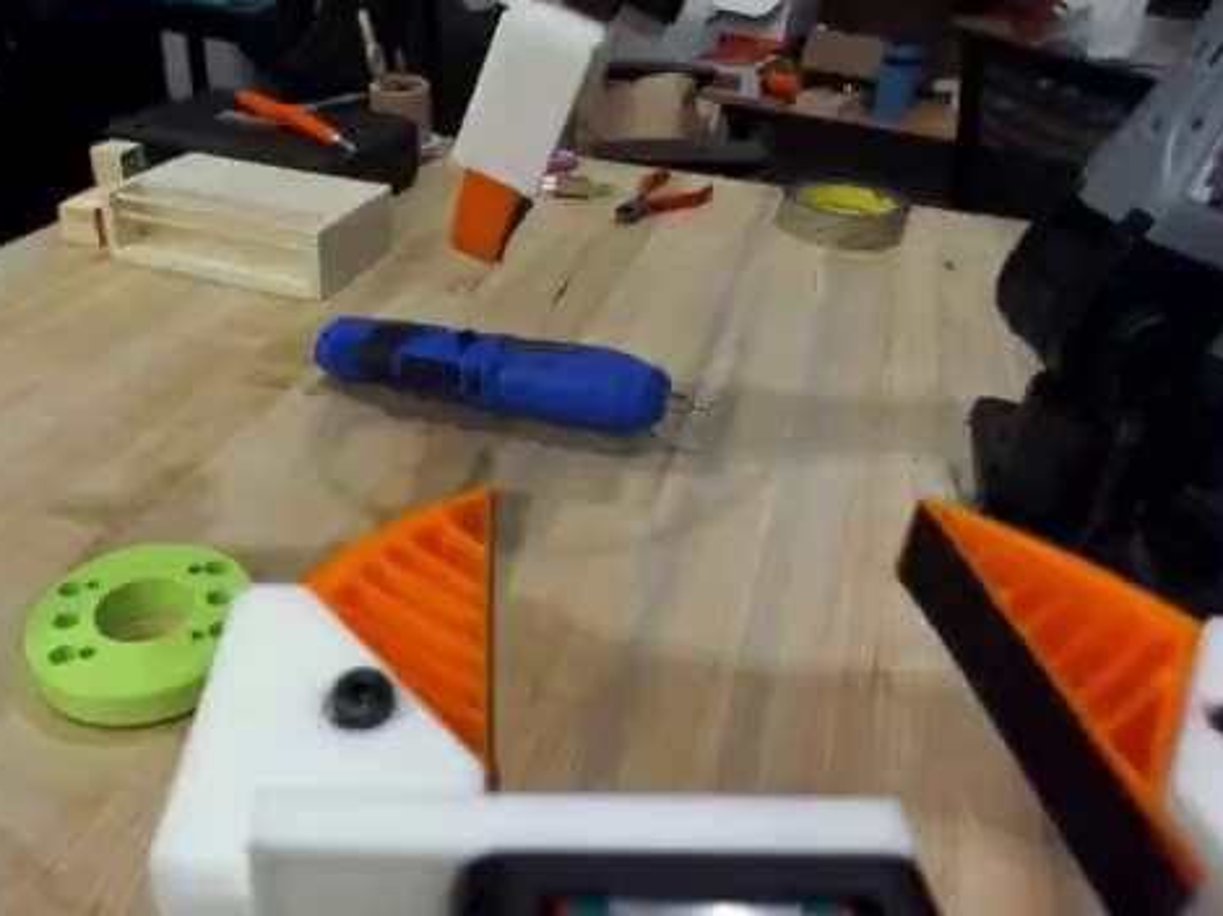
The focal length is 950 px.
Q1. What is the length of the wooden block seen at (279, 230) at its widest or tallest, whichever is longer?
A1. Approx. 8.3 in

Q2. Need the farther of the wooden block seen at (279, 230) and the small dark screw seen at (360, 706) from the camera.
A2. The wooden block

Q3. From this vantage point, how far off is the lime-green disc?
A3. Approx. 15.3 in

